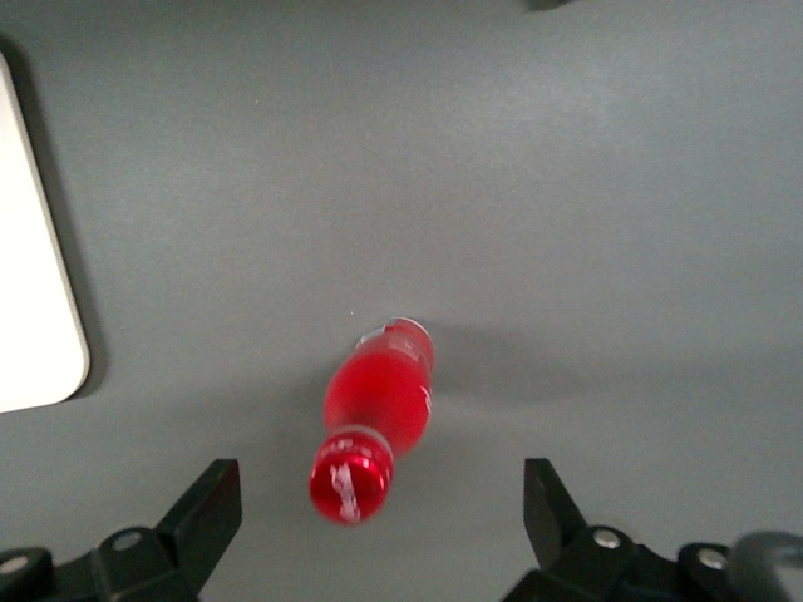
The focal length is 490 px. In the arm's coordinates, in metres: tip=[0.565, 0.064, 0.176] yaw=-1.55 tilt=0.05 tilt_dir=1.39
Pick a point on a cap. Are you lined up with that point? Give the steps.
Cap: at (353, 467)
Spot straight below the gripper: (376, 467)
Offset right in the picture ≈ -0.005 m
Offset up in the picture ≈ 0.007 m
Picture right, in the arm's axes = (cos(yaw), sin(yaw)) = (cos(-1.55), sin(-1.55)) = (0.021, -1.000)
Picture up, in the arm's axes = (-sin(yaw), cos(yaw)) = (1.000, 0.021)
Move = offset right × picture right + offset up × picture up = -0.005 × (0.021, -1.000) + 0.007 × (1.000, 0.021) = (0.007, 0.005) m
Target = tip + move = (0.565, 0.064) + (0.007, 0.005) = (0.572, 0.069) m
Length of the move = √(0.007² + 0.005²) = 0.009 m
Lined up (within 0.02 m)? 0.009 < 0.02, so yes
